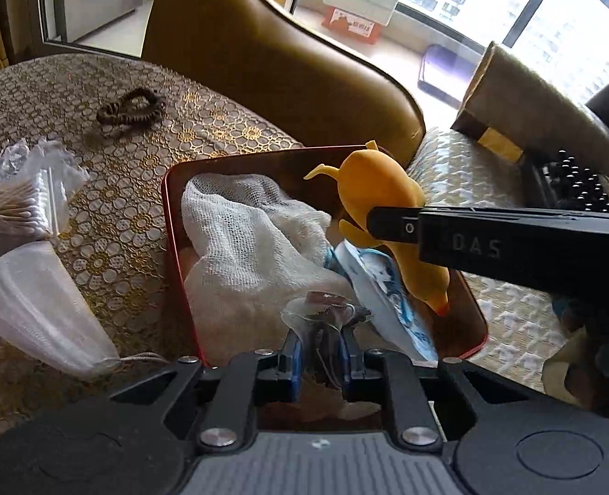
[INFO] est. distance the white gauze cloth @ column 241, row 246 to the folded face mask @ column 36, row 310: 14.4 centimeters
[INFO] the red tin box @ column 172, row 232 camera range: 18.2 centimeters
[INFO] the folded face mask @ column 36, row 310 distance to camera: 16.7 centimeters
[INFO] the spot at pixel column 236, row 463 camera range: 5.1 centimeters
